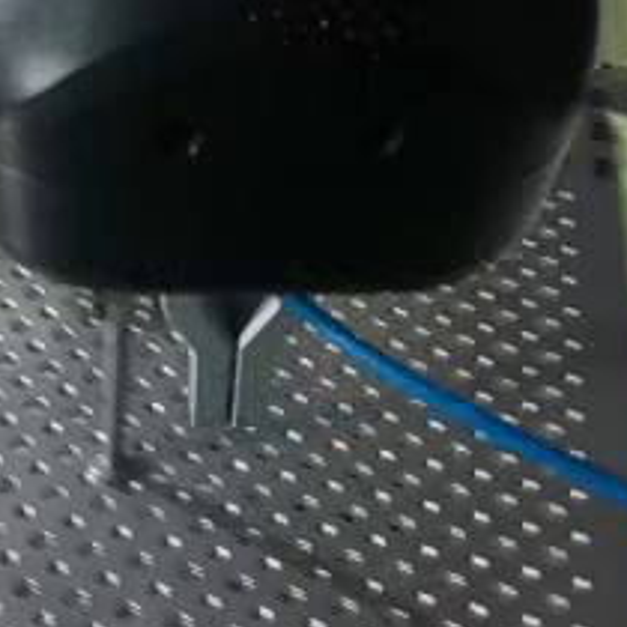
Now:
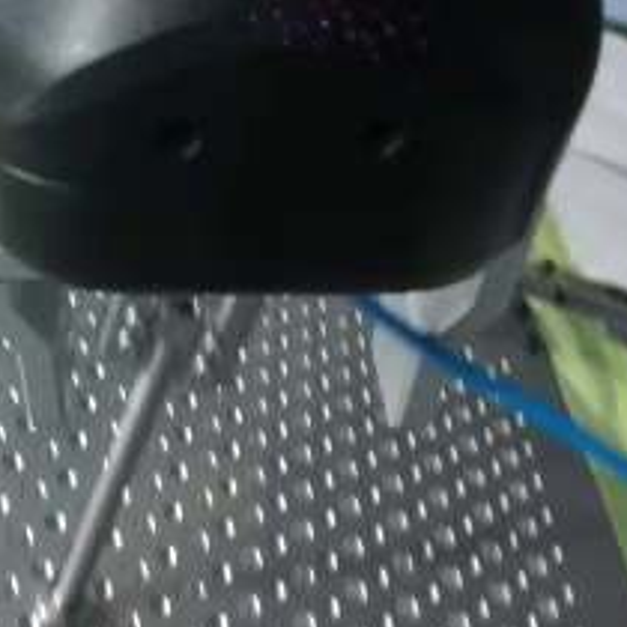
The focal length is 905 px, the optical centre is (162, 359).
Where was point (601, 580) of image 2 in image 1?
[615, 405]
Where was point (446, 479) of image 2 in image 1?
[471, 323]
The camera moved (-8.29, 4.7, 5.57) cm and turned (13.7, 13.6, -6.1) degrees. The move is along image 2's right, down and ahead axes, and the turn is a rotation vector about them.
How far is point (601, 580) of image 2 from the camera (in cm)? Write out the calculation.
Same point in image 1: (615, 405)
Lens distortion: small
Without the rotation = (615, 405) rotated by (-13.7, -13.6, 6.1) degrees = (366, 652)
Shift in x = 366 - 601 = -235 px
Pixels from centre = 366 - 162 = 204 px
Depth = (focal length * move right - pixels from centre * move ahead) / shift = (905 * (-8.29) - 204 * 5.57) / (-235) = (-7502.45 - 1136.28) / (-235) = -8638.73 / (-235) = 36.8 cm
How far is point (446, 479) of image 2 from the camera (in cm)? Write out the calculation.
Same point in image 1: (471, 323)
Lens distortion: small
Without the rotation = (471, 323) rotated by (-13.7, -13.6, 6.1) degrees = (239, 560)
Shift in x = 239 - 446 = -207 px
Pixels from centre = 239 - 162 = 77 px
Depth = (focal length * move right - pixels from centre * move ahead) / shift = (905 * (-8.29) - 77 * 5.57) / (-207) = (-7502.45 - 428.89) / (-207) = -7931.34 / (-207) = 38.3 cm
